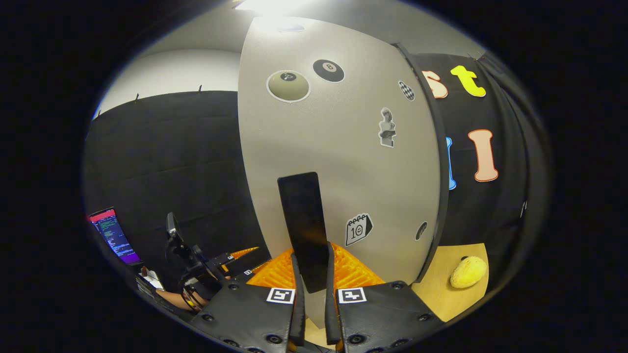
Is the point at <305, 69> more than 30 cm from where the picture was taken?
a) Yes b) No

b

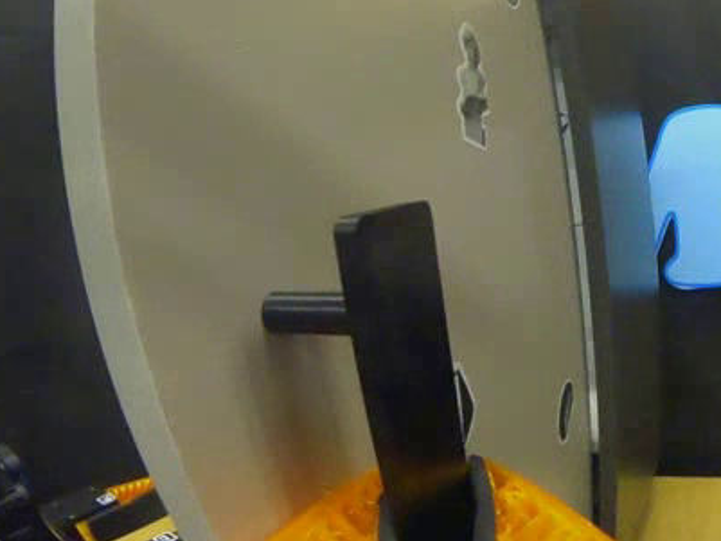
Is the point at <355, 489> more than 20 cm from where the picture was taken?
a) No b) Yes

a

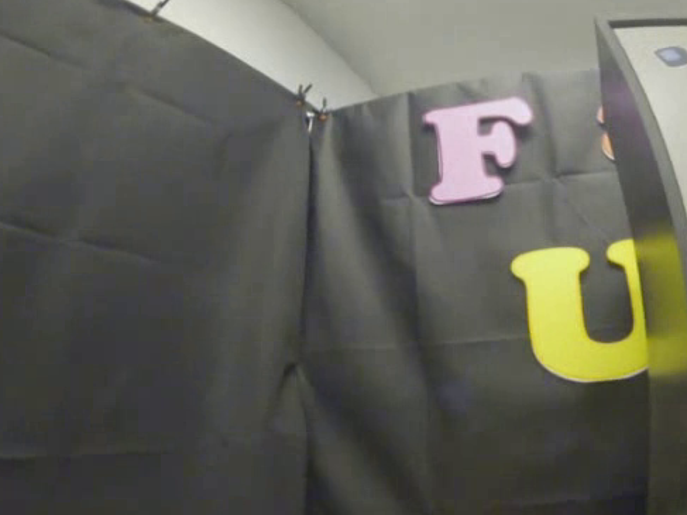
Is the point at <51, 143> more than 100 cm from where the picture was taken?
a) No b) Yes

a

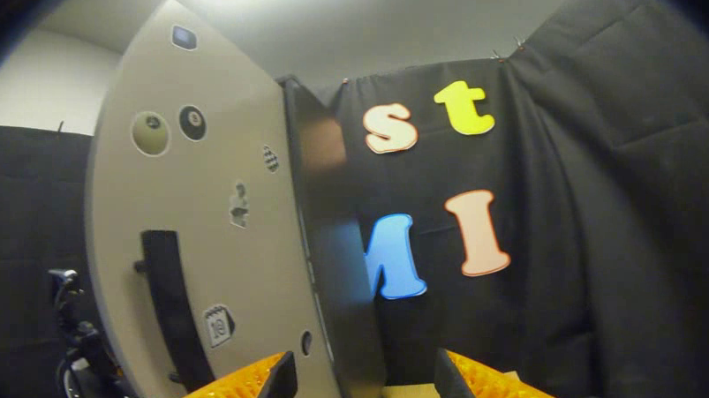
Is the point at <582, 311> more than 46 cm from where the picture was taken?
a) No b) Yes

b

